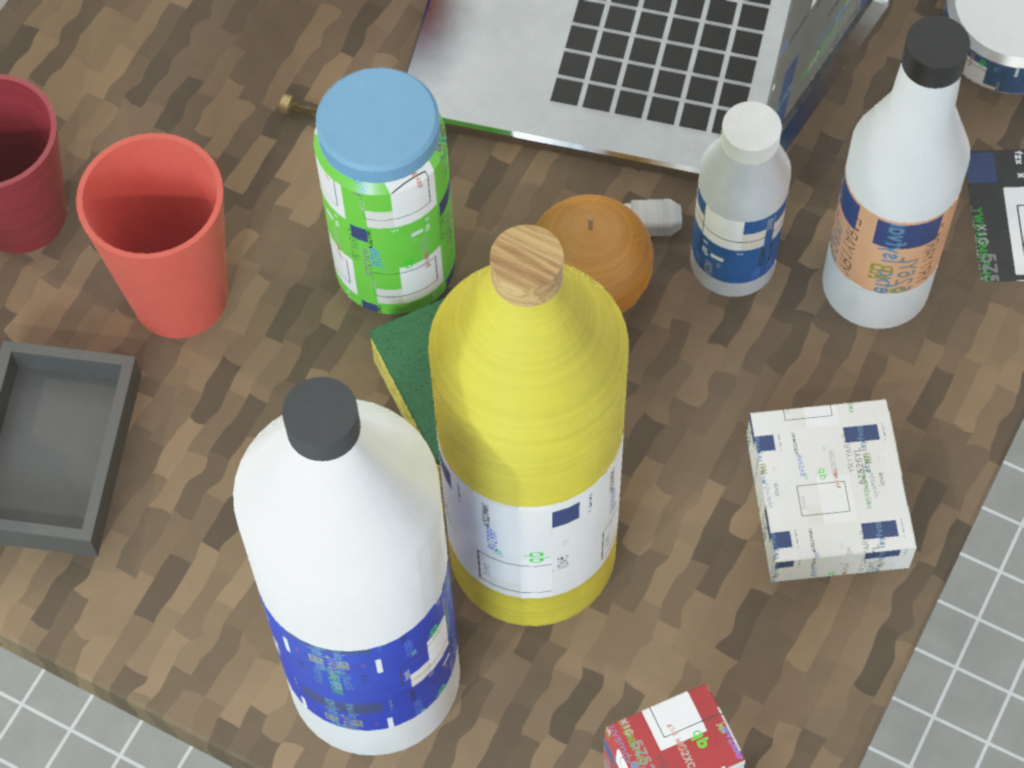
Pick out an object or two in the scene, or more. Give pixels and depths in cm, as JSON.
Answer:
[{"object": "bottle", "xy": [901, 184], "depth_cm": 113.6}]

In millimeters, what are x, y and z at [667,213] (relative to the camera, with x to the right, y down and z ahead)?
(87, -96, 1283)

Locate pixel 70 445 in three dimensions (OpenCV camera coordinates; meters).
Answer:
(-0.239, 0.033, 1.237)

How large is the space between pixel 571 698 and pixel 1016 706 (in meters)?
0.919

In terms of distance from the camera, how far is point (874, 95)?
52.48 inches

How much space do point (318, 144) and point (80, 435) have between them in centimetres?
21.6

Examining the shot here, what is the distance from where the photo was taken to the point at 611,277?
1.220m

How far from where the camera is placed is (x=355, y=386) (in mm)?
1253

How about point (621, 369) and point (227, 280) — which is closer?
point (621, 369)

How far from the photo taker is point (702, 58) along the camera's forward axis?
1331mm

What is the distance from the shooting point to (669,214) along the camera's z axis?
128.2 cm

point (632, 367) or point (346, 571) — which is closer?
point (346, 571)

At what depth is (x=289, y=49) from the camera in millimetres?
1354

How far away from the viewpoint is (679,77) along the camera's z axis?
1325 millimetres

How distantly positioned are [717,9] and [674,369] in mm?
234

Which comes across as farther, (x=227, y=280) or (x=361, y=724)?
(x=227, y=280)

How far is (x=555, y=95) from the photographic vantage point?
1.321 m

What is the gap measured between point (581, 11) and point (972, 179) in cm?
24.9
